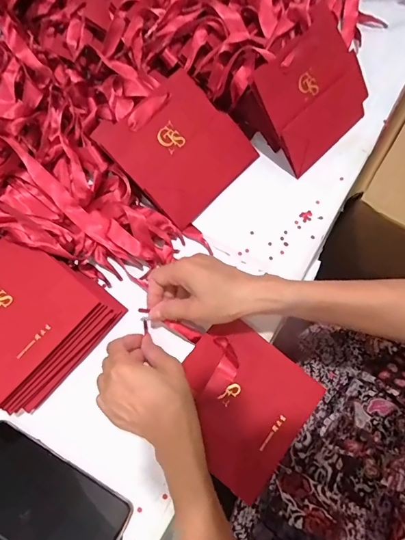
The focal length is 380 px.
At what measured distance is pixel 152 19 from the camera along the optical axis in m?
0.484

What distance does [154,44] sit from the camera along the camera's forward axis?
487 millimetres

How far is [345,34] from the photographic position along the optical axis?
57.2 cm

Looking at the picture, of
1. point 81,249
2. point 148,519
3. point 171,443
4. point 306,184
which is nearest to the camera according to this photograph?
point 171,443

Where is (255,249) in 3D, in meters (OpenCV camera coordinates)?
(0.065, -0.025, 0.468)

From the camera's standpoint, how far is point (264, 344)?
42.4 cm

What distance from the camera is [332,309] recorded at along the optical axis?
1.184 feet

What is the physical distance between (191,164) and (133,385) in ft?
0.899

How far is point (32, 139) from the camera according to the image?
1.569 ft

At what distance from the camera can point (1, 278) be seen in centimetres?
41.1

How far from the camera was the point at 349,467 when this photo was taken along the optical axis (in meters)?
0.390

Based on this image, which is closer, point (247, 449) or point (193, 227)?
point (247, 449)

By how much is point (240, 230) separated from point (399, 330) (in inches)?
8.15

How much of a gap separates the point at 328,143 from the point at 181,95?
199 millimetres

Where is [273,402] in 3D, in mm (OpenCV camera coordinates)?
(75, 141, 408)

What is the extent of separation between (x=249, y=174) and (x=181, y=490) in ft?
1.209

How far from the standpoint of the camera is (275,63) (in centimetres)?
43.2

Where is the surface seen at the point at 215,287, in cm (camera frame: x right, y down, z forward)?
(1.2, 1.7, 36.7)

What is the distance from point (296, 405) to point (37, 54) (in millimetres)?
561

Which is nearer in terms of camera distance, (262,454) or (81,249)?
(262,454)

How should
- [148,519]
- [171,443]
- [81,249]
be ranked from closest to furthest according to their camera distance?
[171,443] → [148,519] → [81,249]

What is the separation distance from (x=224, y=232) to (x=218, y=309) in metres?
0.137

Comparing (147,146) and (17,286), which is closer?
(17,286)
